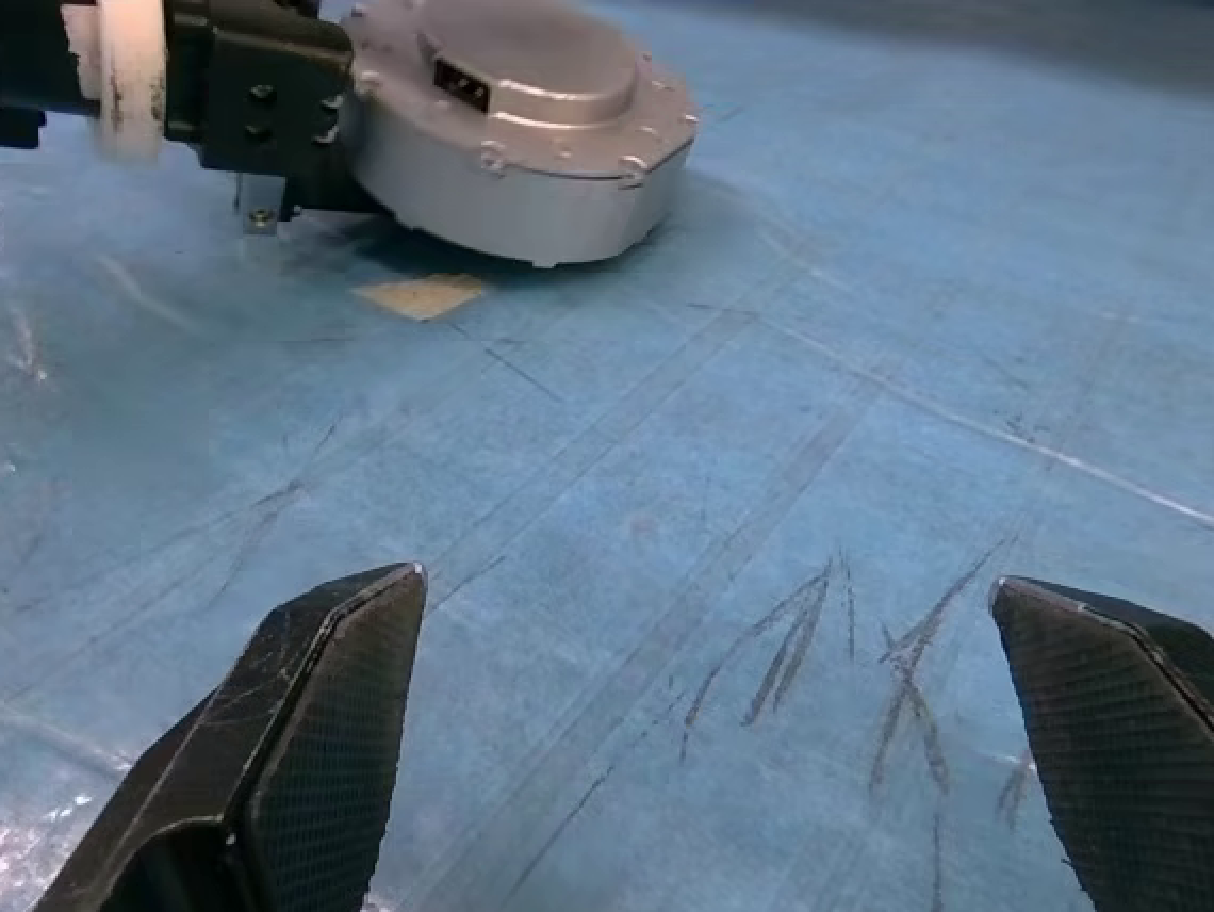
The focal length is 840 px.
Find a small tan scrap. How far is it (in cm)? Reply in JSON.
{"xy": [422, 297], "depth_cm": 21.5}
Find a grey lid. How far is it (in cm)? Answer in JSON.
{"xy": [544, 64], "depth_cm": 20.6}
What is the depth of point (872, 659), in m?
0.14
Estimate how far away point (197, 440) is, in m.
0.18
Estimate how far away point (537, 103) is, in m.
0.20
